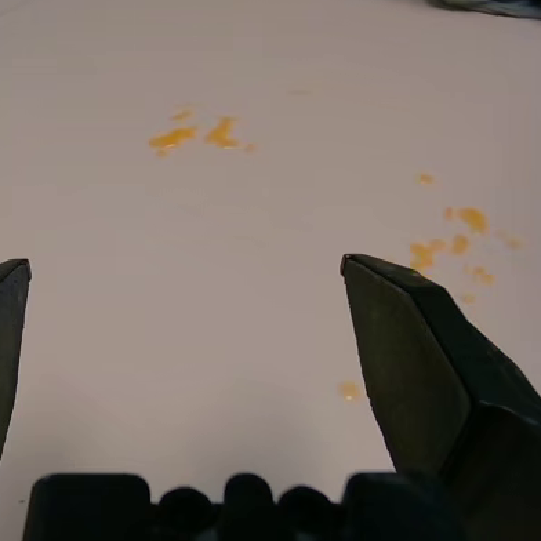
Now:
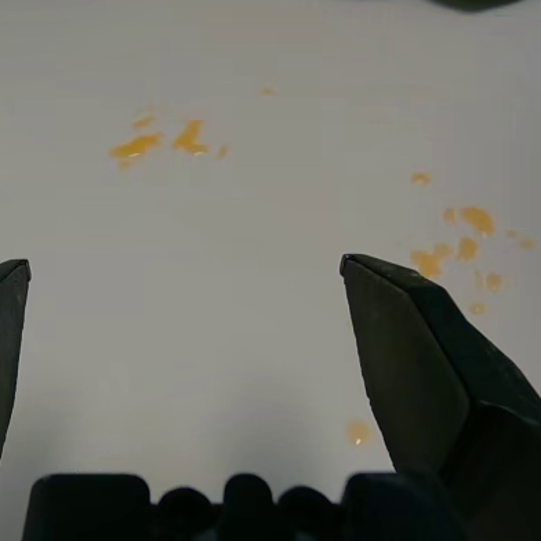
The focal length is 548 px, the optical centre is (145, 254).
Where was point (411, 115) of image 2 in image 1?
[425, 122]
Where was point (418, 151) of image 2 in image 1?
[427, 155]
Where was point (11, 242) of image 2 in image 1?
[59, 217]
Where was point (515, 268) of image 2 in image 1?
[502, 264]
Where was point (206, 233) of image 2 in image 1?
[230, 219]
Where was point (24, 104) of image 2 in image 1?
[70, 94]
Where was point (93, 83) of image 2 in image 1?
[133, 77]
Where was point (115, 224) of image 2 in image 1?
[150, 206]
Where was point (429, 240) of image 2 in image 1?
[429, 236]
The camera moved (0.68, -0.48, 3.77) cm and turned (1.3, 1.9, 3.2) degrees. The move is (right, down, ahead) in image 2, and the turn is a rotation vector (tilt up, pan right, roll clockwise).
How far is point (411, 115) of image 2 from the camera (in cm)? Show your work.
Same point in image 1: (425, 122)
Lens distortion: small
Without the rotation = (425, 122) rotated by (-1.3, -1.9, -3.2) degrees = (394, 123)
Disparity in x = 394 − 411 = -17 px
Pixels from centre = 394 − 145 = 249 px
Depth = (focal length × move right − pixels from centre × move ahead) / disparity = (548 × 0.68 − 249 × 3.77) / (-17) = (372.64 − 938.73) / (-17) = -566.09 / (-17) = 33.3 cm
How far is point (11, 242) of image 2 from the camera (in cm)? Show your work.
Same point in image 1: (59, 217)
Lens distortion: small
Without the rotation = (59, 217) rotated by (-1.3, -1.9, -3.2) degrees = (39, 235)
Disparity in x = 39 − 11 = 28 px
Pixels from centre = 39 − 145 = -106 px
Depth = (focal length × move right − pixels from centre × move ahead) / disparity = (548 × 0.68 − (-106) × 3.77) / 28 = (372.64 − (-399.62)) / 28 = 772.26 / 28 = 27.6 cm
